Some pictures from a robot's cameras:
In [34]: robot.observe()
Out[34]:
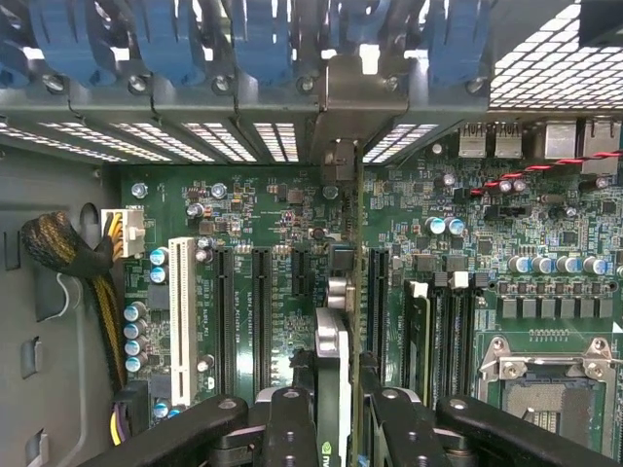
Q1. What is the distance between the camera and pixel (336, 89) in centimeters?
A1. 9.3cm

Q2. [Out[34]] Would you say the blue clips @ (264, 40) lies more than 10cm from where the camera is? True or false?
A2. false

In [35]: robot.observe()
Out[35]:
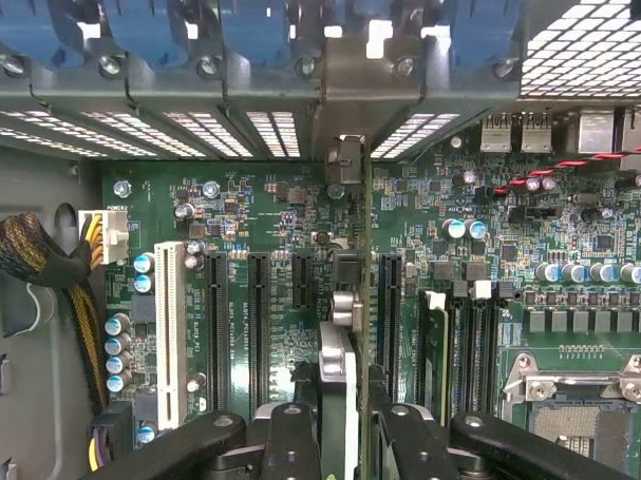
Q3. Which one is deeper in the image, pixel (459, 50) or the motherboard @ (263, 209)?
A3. the motherboard @ (263, 209)

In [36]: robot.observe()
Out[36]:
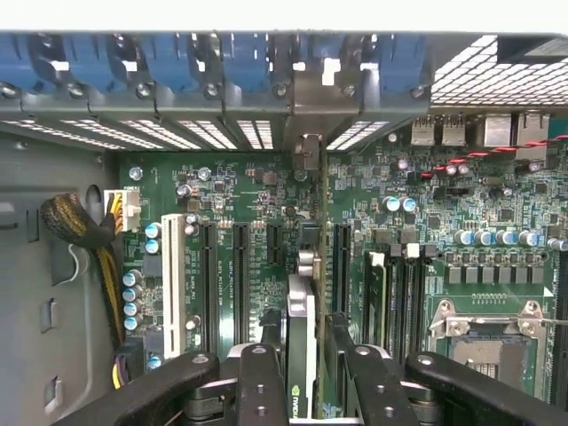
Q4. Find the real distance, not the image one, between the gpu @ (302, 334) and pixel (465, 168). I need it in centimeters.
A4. 13.7cm

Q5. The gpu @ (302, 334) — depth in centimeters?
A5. 14.8cm

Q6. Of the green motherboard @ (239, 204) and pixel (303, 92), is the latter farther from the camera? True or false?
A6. false

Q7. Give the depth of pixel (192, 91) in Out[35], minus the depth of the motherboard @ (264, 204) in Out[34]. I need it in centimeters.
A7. -11.5cm

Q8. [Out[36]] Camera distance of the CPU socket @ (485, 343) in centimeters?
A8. 22.0cm

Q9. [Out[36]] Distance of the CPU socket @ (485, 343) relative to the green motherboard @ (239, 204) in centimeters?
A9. 17.8cm

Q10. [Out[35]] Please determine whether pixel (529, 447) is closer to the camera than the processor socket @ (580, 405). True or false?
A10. true

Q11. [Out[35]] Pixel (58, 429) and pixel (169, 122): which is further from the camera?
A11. pixel (58, 429)

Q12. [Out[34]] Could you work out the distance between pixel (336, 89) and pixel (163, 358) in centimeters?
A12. 17.5cm

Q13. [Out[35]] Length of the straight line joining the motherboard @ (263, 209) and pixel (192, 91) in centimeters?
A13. 11.0cm

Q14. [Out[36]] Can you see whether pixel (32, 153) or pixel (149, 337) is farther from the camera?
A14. pixel (149, 337)

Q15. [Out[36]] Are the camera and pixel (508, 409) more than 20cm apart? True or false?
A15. false

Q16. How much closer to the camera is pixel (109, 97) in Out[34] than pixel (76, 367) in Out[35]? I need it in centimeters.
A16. 9.3cm

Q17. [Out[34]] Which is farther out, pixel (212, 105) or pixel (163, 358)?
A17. pixel (163, 358)

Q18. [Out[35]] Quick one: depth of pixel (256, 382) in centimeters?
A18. 19.9cm

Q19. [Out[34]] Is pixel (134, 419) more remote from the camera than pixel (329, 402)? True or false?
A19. true

